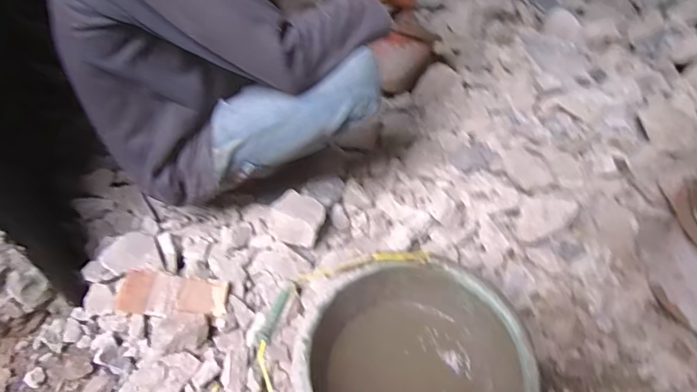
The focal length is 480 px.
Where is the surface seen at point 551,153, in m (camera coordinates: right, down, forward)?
(0.449, -0.094, 1.070)

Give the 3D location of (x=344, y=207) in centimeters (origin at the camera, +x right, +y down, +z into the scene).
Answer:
(-0.9, 2.4, 100.9)

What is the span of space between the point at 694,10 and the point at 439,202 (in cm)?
128.7

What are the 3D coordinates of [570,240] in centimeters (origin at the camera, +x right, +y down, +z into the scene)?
(43.2, 8.7, 93.9)

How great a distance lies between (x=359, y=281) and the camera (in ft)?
2.120

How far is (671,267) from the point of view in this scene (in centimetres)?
74.7

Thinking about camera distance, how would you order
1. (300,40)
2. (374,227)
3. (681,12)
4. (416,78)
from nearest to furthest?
(300,40)
(374,227)
(416,78)
(681,12)

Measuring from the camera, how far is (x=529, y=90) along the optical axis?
1204 millimetres

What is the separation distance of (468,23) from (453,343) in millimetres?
1236

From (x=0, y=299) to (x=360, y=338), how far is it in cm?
57.1

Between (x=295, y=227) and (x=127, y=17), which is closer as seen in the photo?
(x=127, y=17)

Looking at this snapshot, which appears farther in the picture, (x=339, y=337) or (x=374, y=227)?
(x=374, y=227)

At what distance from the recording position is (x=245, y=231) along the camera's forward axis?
0.954 metres

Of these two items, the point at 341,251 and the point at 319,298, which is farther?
the point at 341,251

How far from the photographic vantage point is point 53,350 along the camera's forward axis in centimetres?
81.9

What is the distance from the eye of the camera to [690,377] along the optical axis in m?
0.754

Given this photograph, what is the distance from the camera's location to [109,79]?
0.715 m

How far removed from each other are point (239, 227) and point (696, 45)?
4.424 feet

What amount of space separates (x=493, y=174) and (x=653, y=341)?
0.420m

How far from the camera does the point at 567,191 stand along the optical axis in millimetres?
1013

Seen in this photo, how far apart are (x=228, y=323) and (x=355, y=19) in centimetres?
53.5

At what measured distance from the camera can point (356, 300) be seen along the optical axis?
0.662 m

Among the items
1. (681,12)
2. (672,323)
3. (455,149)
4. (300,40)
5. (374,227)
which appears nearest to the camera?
(300,40)
